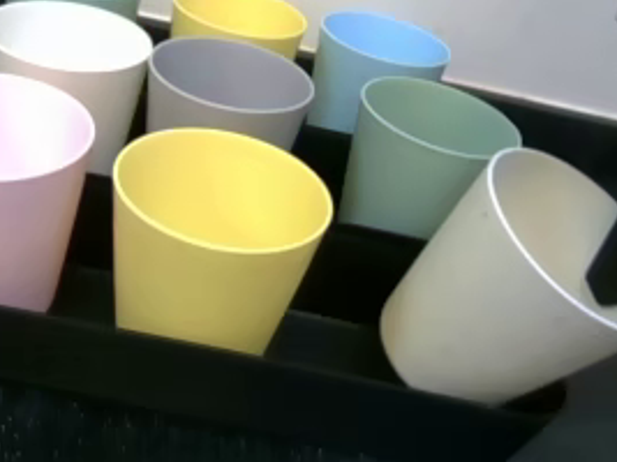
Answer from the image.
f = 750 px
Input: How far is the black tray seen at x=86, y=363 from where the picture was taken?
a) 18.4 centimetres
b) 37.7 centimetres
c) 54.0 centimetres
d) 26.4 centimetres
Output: d
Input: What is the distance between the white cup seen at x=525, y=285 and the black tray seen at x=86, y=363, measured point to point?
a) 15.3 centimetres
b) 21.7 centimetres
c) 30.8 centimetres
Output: a
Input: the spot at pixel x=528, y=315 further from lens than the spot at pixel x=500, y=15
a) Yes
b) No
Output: b
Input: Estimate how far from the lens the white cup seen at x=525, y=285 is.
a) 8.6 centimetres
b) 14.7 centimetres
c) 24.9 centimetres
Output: c
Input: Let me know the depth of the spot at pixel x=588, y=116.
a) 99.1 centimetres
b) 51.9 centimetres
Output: b
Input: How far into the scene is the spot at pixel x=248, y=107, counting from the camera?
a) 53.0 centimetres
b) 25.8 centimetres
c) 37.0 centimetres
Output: c
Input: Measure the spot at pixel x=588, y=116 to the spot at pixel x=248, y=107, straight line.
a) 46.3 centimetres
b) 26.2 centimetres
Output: b
